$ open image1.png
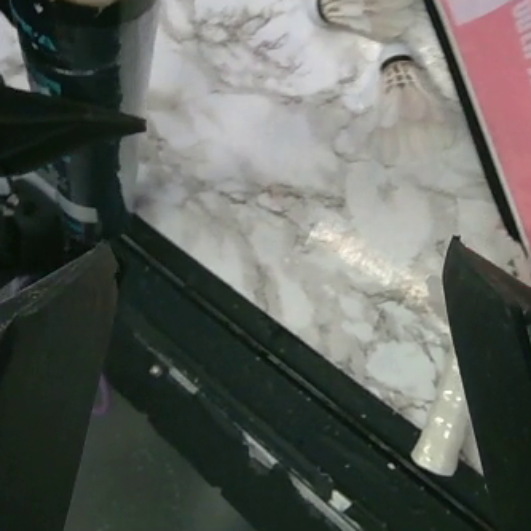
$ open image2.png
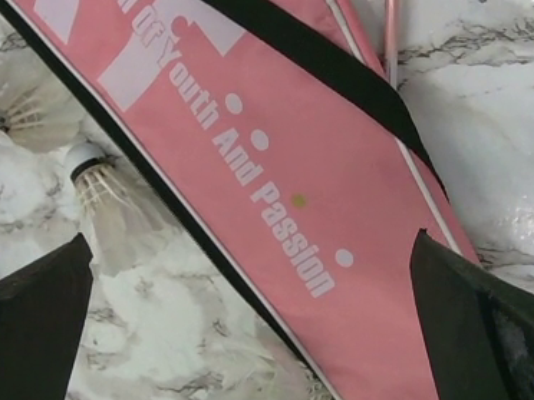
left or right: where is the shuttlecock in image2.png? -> left
